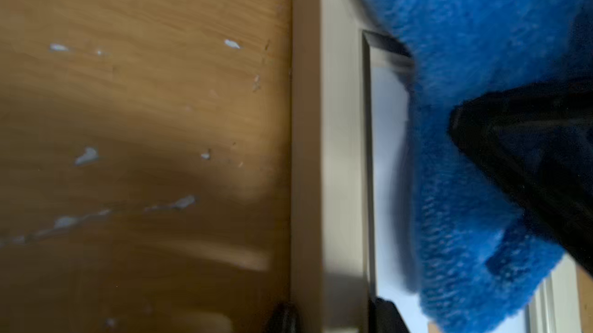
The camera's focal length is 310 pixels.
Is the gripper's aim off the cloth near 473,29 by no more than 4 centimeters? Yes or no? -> No.
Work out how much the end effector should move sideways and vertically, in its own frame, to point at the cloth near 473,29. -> Go 4.8 centimeters to the right and 7.2 centimeters up.
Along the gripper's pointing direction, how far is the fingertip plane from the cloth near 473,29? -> About 4.0 centimeters along the axis.
